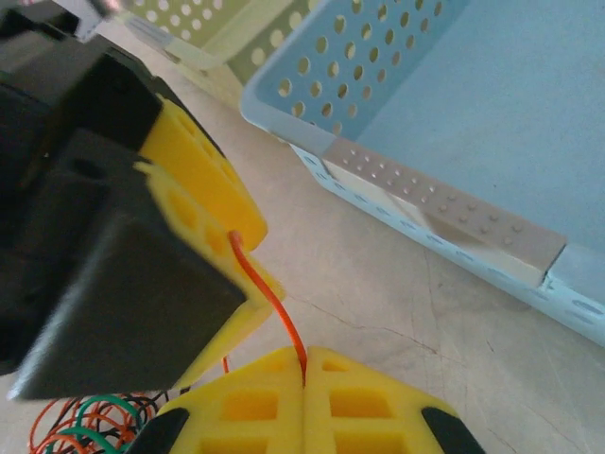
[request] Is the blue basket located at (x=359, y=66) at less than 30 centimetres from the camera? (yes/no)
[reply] Yes
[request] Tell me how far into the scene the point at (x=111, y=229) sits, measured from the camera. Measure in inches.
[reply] Approx. 2.6 inches
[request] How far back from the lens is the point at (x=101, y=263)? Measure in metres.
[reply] Approx. 0.068 metres
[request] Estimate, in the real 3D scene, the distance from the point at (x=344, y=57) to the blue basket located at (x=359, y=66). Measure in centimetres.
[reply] Approx. 1.7 centimetres
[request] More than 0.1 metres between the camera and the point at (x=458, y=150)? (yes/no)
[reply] Yes
